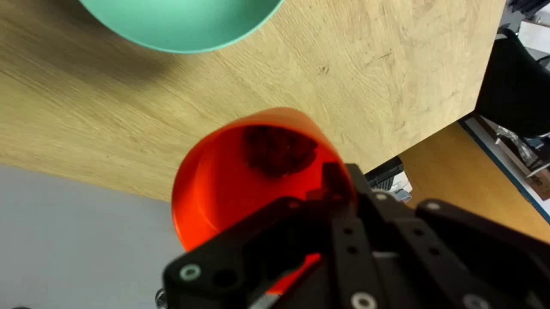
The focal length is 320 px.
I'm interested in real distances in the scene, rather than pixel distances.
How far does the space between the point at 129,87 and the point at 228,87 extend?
4.23 inches

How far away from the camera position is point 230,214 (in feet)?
0.600

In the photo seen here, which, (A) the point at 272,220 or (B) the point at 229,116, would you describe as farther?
(B) the point at 229,116

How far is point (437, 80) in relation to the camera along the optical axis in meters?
0.578

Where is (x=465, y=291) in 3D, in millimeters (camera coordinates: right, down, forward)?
(43, 31, 72)

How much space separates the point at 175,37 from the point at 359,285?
0.226m

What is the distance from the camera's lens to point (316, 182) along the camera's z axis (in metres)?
0.204

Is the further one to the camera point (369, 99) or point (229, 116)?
point (369, 99)

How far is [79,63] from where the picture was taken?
0.278 m

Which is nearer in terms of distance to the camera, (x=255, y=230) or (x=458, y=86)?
(x=255, y=230)

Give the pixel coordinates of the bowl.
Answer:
(185,25)

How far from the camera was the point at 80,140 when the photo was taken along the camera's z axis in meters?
0.347

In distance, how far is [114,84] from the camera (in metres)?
0.308

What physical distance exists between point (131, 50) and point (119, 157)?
15.8cm

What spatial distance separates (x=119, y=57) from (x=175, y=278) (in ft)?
0.873

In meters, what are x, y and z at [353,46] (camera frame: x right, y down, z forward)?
(0.098, -0.140, 0.408)

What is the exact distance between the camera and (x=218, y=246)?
3.78 inches

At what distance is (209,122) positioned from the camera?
41.0cm
